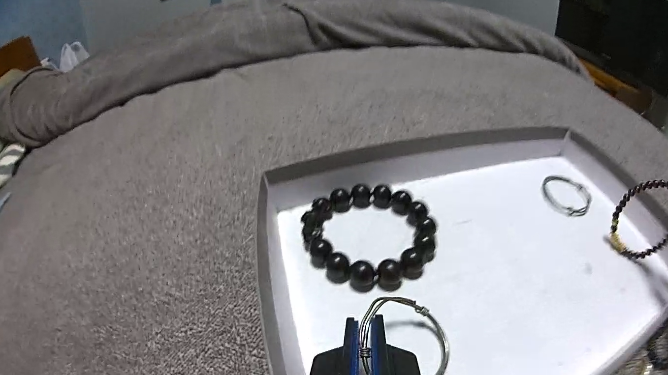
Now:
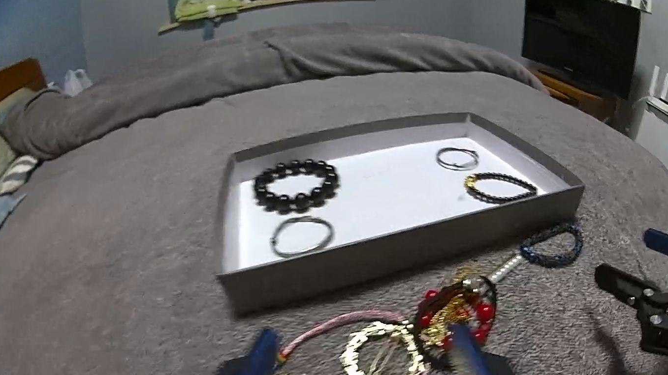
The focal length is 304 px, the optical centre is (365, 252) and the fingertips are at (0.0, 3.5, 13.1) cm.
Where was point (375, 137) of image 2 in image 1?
[458, 155]
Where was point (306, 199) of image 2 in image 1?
[397, 270]
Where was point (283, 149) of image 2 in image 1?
[336, 167]
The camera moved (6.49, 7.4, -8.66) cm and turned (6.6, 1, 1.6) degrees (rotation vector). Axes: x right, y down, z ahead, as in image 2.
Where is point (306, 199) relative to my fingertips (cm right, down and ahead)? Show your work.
Same point in image 1: (397, 270)
Lens distortion: small
Without the rotation = (397, 270) rotated by (-6.6, -1, -1.6) degrees = (393, 305)
Disparity in y = 305 − 199 = 106 px
Pixels from centre = 305 − 252 = 53 px
Depth = (focal length × move down − pixels from centre × move ahead) / disparity = (304 × 7.4 − 53 × (-8.66)) / 106 = (2249.6 − (-458.98)) / 106 = 2708.58 / 106 = 25.6 cm
Right of the camera ≈ -5.1 cm
Down from the camera ≈ -4.6 cm
From the fingertips = (right, down, depth) − fingertips = (-5.1, -4.6, 25.6) − (0.0, 3.5, 13.1) = (-5.1, -8.1, 12.5) cm
Between the fingers? no
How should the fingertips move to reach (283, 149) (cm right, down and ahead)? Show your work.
Same point in image 1: (336, 167)
Lens distortion: too large to triangulate
Depth ≈ 30.1 cm
Right of the camera ≈ -8.7 cm
Down from the camera ≈ -11.0 cm
From the fingertips = (right, down, depth) − fingertips = (-8.7, -11.0, 30.1) − (0.0, 3.5, 13.1) = (-8.7, -14.5, 17.0) cm
Between the fingers? no
